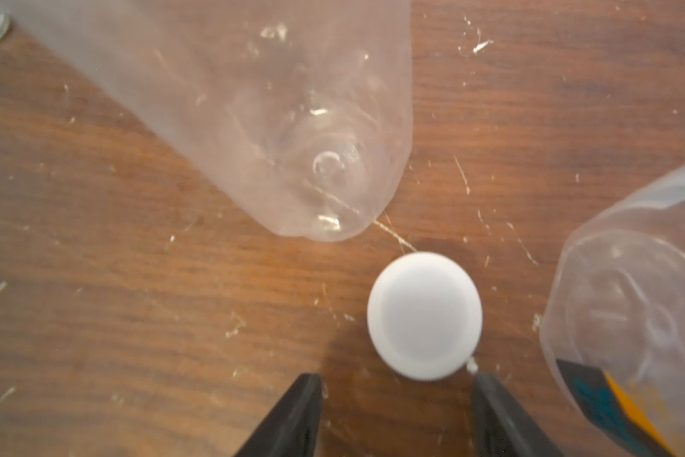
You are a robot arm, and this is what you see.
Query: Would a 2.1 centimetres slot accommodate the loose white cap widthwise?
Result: no
